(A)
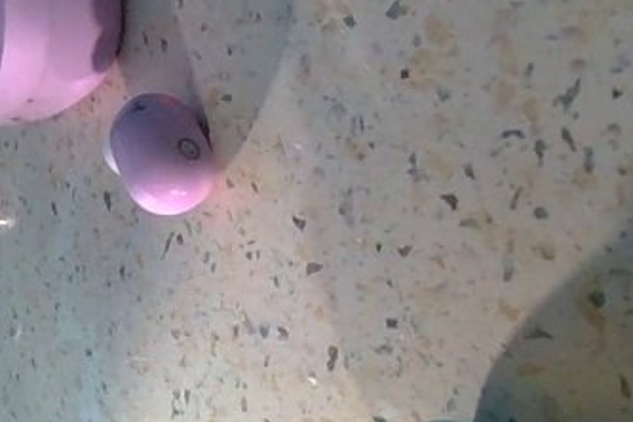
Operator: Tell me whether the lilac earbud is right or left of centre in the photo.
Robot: left
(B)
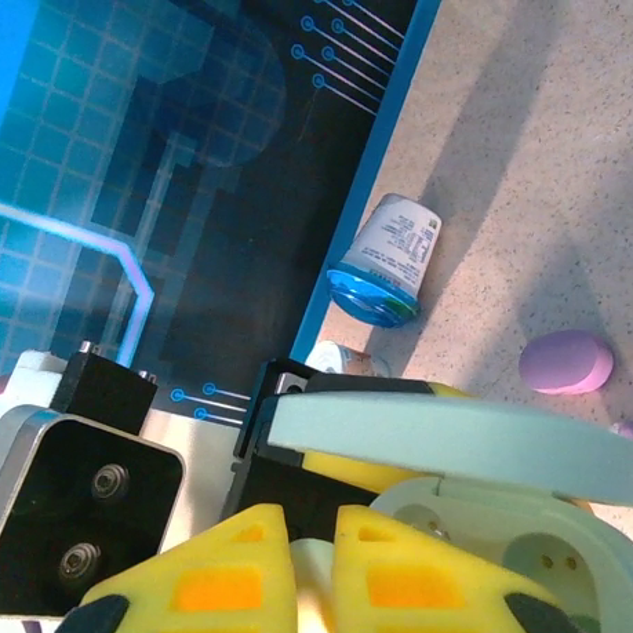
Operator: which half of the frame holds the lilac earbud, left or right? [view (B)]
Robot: right
